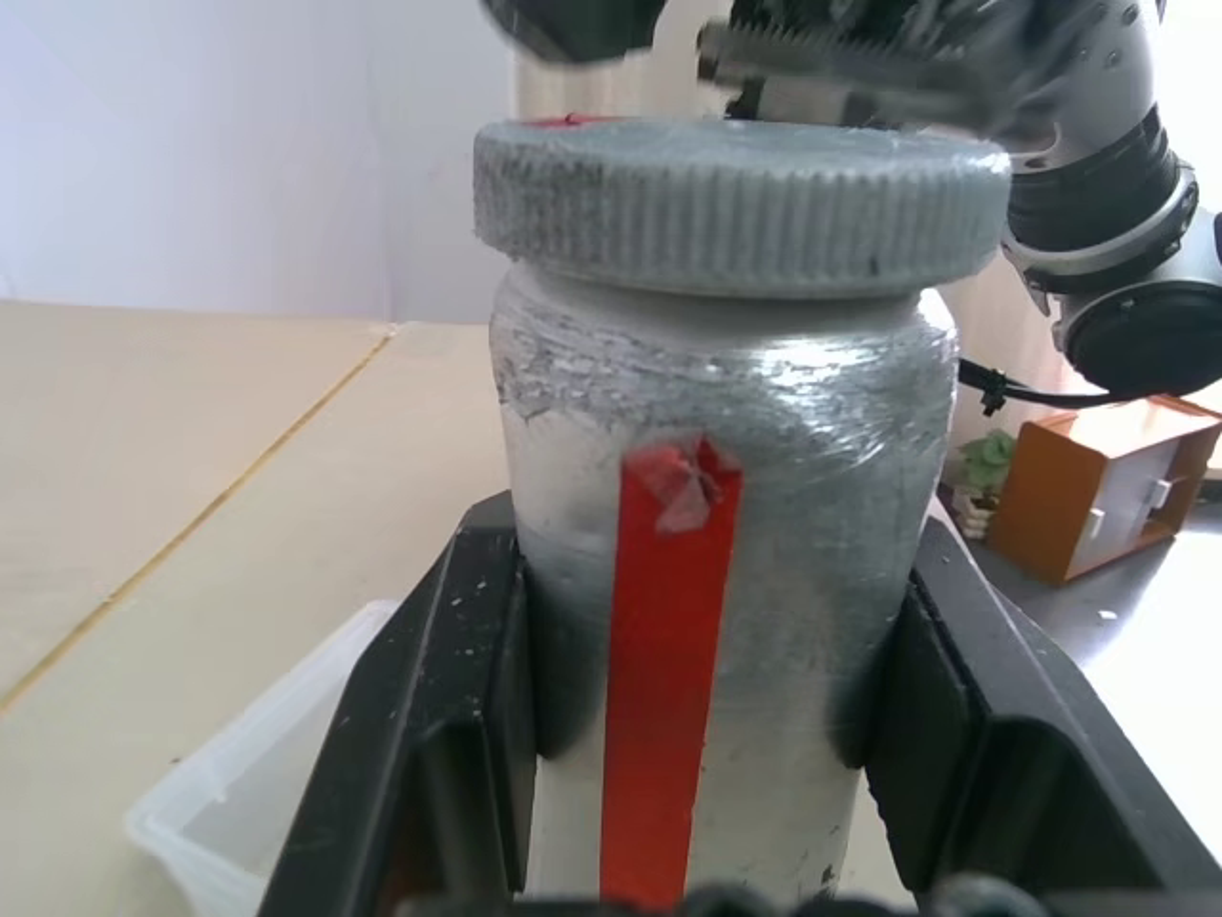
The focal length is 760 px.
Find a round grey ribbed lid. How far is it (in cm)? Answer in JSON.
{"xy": [558, 205], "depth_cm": 5.8}
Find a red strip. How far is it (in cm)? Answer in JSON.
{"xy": [680, 491], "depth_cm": 5.9}
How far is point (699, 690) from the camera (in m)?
0.066
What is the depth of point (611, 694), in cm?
6.7
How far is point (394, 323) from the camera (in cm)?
68.9
